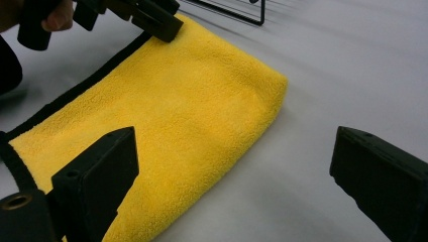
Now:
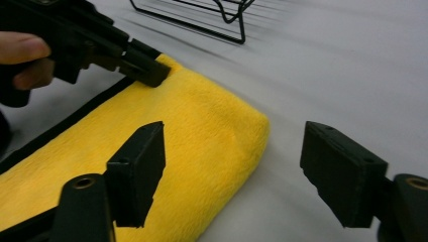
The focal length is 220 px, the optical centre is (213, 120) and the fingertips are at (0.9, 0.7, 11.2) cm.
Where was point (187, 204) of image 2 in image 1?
[216, 145]
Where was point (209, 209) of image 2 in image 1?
[235, 151]
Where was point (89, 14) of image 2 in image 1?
out of view
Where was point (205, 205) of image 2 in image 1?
[232, 147]
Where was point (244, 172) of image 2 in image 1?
[264, 124]
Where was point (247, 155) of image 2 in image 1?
[268, 109]
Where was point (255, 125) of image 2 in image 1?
[276, 84]
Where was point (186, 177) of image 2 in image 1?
[214, 125]
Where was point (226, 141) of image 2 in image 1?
[248, 98]
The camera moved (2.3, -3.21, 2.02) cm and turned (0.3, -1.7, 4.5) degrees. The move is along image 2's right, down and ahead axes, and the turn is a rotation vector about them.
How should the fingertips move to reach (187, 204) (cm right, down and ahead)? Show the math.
In image 1: (216, 145)
Lens distortion: small
Without the rotation = (216, 145) rotated by (-0.3, 1.7, -4.5) degrees = (225, 146)
Disparity in y = 146 - 204 = -58 px
Pixels from centre = 146 - 120 = 26 px
Depth = (focal length * move down - pixels from centre * move ahead) / disparity = (220 * (-3.21) - 26 * 2.02) / (-58) = (-706.2 - 52.52) / (-58) = -758.72 / (-58) = 13.1 cm
Right of the camera = (x - centre x) * depth / focal length = (187 - 213) * 13.1 / 220 = -1.5 cm
Down from the camera = (y - centre y) * depth / focal length = (204 - 120) * 13.1 / 220 = 5.0 cm
From the fingertips = (right, down, depth) - fingertips = (-1.5, 5.0, 13.1) - (0.9, 0.7, 11.2) = (-2.4, 4.3, 1.9) cm
Between the fingers? no
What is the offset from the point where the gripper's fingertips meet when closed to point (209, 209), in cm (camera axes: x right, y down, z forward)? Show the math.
In image 1: (235, 151)
Lens distortion: small
Without the rotation = (235, 151) rotated by (-0.3, 1.7, -4.5) degrees = (244, 150)
Disparity in y = 150 - 209 = -59 px
Pixels from centre = 150 - 120 = 30 px
Depth = (focal length * move down - pixels from centre * move ahead) / disparity = (220 * (-3.21) - 30 * 2.02) / (-59) = (-706.2 - 60.6) / (-59) = -766.8 / (-59) = 13.0 cm
Right of the camera = (x - centre x) * depth / focal length = (209 - 213) * 13.0 / 220 = -0.2 cm
Down from the camera = (y - centre y) * depth / focal length = (209 - 120) * 13.0 / 220 = 5.3 cm
From the fingertips = (right, down, depth) - fingertips = (-0.2, 5.3, 13.0) - (0.9, 0.7, 11.2) = (-1.1, 4.6, 1.8) cm
Between the fingers? no
